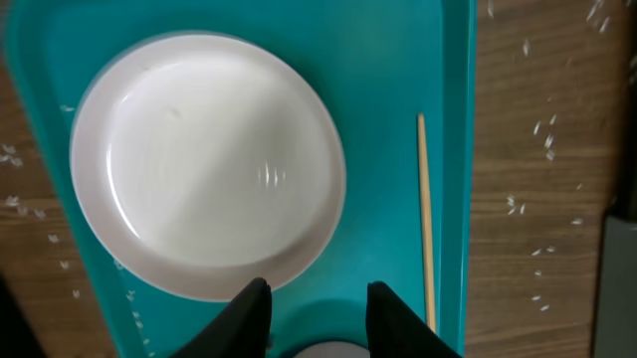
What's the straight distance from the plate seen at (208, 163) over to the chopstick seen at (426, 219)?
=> 172 mm
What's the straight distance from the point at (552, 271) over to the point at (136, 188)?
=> 347 mm
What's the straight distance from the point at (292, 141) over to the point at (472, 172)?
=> 139 mm
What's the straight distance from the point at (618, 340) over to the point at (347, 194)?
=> 256 mm
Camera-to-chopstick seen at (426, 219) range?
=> 252 mm
